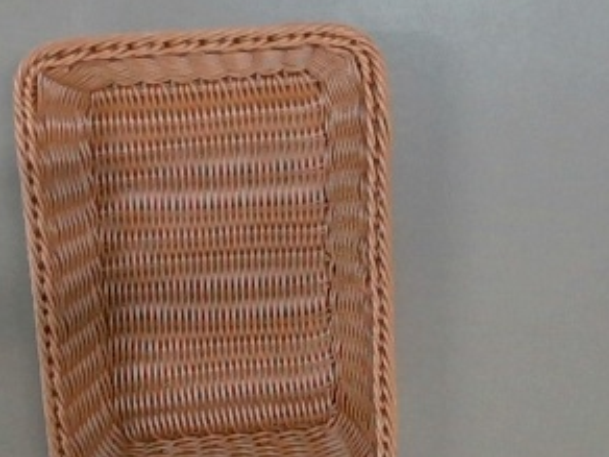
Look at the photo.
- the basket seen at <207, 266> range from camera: 596 millimeters
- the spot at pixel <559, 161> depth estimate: 589 millimeters
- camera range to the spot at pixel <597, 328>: 617 millimeters
